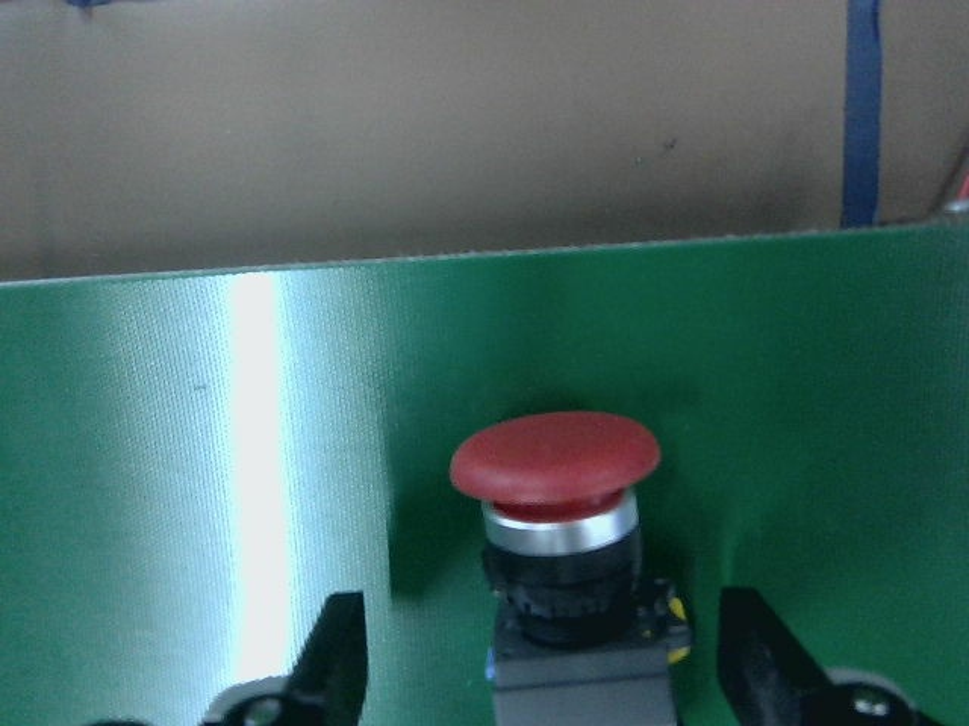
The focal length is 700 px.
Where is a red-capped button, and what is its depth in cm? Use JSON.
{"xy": [547, 468], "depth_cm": 12.8}
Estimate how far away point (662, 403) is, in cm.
14.8
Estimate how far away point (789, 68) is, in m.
0.204
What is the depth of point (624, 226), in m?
0.212
